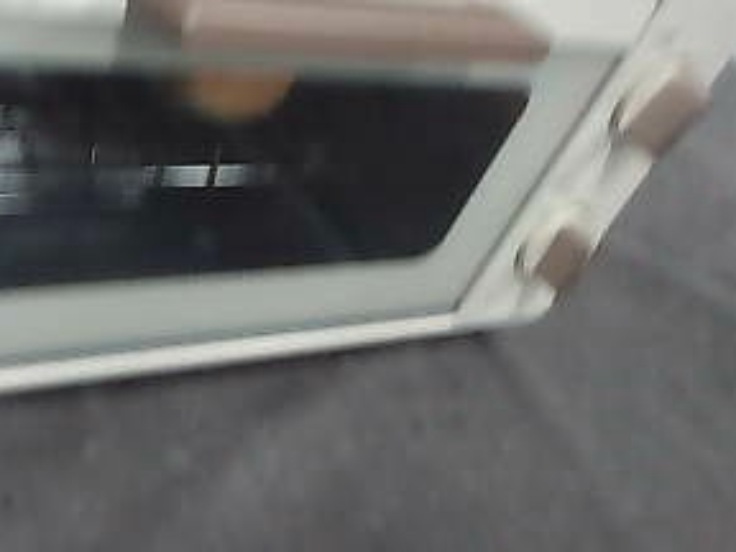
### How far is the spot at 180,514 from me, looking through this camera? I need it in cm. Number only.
40.6

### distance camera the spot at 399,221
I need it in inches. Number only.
17.7

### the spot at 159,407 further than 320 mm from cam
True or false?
True.

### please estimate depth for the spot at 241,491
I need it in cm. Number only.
42.7

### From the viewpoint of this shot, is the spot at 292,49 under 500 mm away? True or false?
True.

